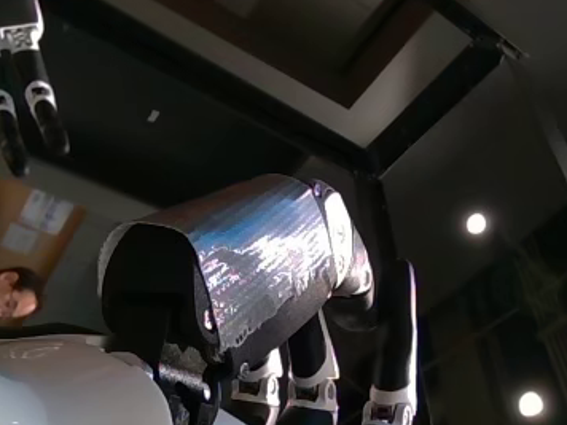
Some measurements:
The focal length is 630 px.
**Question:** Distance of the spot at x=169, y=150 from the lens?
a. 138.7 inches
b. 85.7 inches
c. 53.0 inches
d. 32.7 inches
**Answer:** a. 138.7 inches

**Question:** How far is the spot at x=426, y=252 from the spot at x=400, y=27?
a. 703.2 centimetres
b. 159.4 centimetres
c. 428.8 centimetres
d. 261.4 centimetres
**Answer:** b. 159.4 centimetres

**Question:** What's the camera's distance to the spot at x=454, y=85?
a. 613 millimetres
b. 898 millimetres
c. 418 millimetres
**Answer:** b. 898 millimetres

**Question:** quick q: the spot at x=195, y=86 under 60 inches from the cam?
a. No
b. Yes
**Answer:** b. Yes

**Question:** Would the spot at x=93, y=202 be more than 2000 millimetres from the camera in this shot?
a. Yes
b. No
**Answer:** a. Yes

